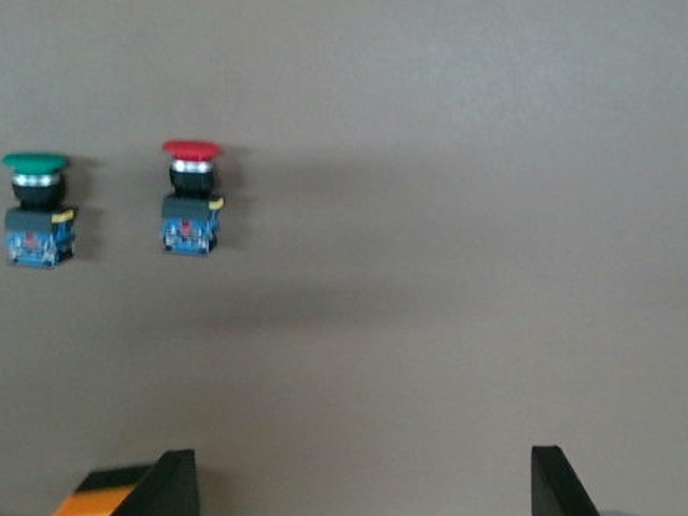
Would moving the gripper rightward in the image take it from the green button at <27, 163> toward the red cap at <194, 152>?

Yes.

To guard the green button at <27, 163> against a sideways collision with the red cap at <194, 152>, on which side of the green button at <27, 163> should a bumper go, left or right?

Right.

